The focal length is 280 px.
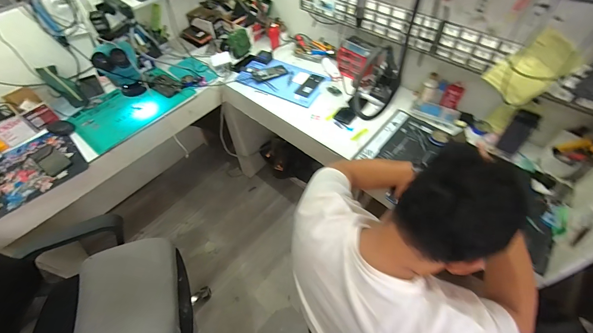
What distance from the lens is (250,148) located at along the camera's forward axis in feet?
5.40

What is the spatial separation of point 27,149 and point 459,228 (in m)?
1.39

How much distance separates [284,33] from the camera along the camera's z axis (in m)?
1.42

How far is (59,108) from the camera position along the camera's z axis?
1.13 metres

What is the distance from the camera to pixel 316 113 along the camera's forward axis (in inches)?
43.67

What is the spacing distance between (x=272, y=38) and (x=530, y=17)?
1059 millimetres

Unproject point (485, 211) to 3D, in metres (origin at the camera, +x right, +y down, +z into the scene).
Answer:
(0.290, 0.069, 0.427)

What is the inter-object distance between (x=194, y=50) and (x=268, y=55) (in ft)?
1.34

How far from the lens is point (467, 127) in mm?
1037

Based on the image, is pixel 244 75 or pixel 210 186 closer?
pixel 244 75

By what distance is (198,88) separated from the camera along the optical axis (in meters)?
1.22

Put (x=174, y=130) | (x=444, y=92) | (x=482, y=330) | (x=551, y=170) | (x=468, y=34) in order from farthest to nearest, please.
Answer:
(x=174, y=130)
(x=444, y=92)
(x=551, y=170)
(x=468, y=34)
(x=482, y=330)

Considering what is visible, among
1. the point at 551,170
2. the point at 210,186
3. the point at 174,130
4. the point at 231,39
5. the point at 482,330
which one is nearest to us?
the point at 482,330

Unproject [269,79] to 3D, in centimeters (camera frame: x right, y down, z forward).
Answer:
(-11.8, -38.5, 123.6)

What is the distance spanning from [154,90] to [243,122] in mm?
460

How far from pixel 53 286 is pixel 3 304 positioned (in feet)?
0.40

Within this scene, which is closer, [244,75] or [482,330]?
[482,330]

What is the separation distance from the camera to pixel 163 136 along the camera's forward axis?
117.3 centimetres

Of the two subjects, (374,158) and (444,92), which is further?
(444,92)

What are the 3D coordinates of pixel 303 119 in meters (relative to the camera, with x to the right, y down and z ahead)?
(0.025, -0.181, 1.078)

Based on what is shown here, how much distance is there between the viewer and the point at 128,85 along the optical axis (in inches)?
41.10

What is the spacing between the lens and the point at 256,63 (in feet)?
4.30

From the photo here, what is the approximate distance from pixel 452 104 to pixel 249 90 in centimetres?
82.0
